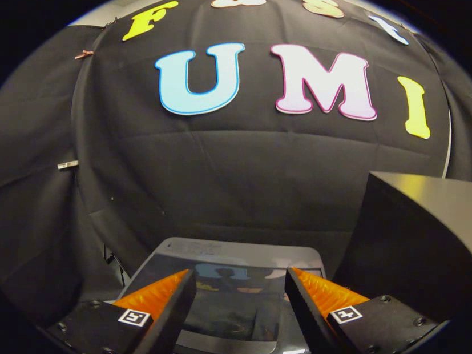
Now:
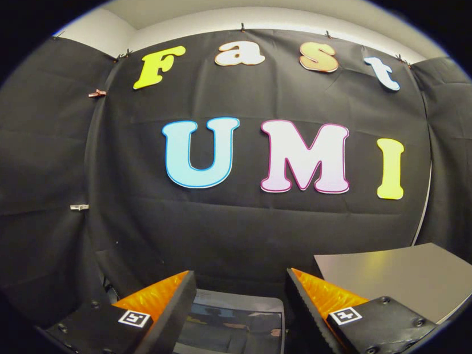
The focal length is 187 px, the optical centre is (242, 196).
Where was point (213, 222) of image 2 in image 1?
[220, 154]
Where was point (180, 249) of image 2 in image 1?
[182, 193]
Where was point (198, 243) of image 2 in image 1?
[203, 183]
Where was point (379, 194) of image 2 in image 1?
[408, 129]
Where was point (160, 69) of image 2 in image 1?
[152, 20]
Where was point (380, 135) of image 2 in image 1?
[399, 73]
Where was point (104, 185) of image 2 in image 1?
[93, 136]
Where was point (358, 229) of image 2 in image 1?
[388, 165]
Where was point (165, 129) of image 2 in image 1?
[158, 62]
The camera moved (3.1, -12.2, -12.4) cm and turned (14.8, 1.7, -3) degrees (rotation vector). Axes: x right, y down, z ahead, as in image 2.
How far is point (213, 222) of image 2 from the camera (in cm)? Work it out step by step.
Match in image 1: (220, 154)
Lens distortion: too large to triangulate
Estimated depth ≈ 73.1 cm
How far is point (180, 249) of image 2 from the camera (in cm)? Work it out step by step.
Match in image 1: (182, 193)
Lens distortion: too large to triangulate
Estimated depth ≈ 75.5 cm
